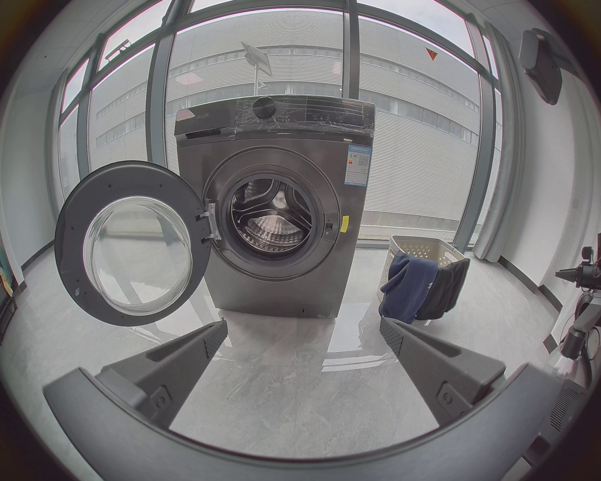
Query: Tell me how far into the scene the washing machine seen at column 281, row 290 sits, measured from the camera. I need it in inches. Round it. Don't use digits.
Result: Twenty-five inches.
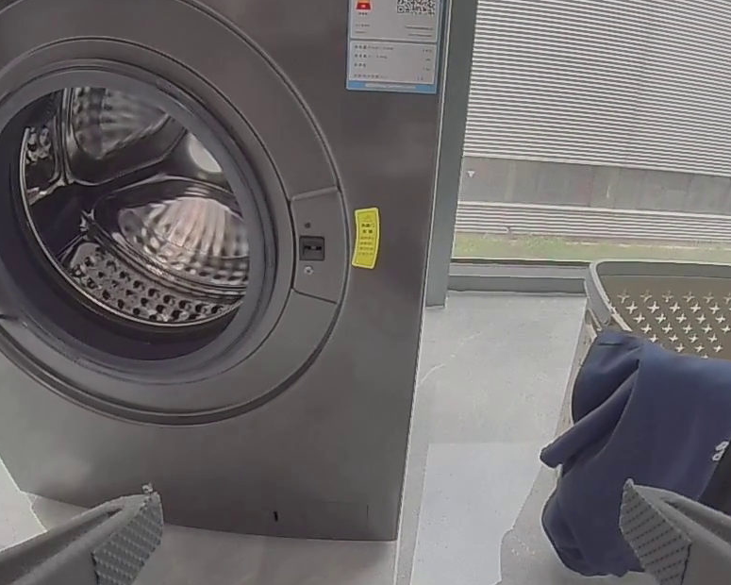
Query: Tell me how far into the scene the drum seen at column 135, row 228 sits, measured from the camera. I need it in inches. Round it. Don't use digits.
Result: Twenty-nine inches.
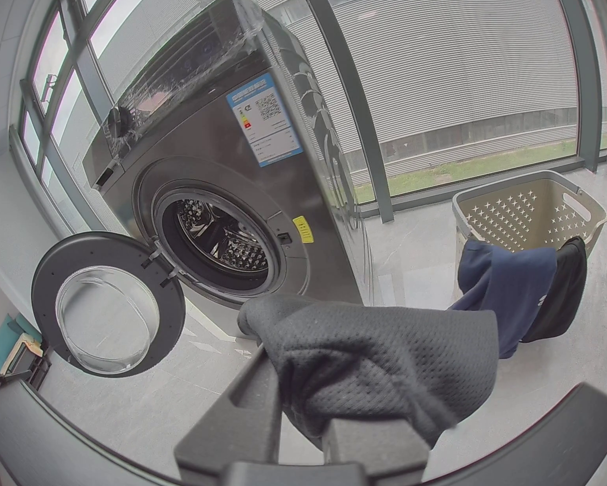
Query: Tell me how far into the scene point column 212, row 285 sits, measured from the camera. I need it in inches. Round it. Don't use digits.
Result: Twenty-two inches.
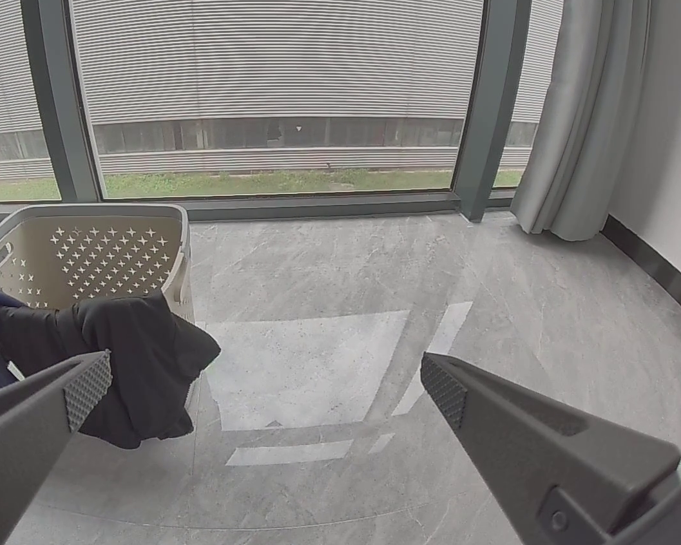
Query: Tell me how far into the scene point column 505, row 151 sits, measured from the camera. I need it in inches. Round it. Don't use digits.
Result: Fifty-two inches.
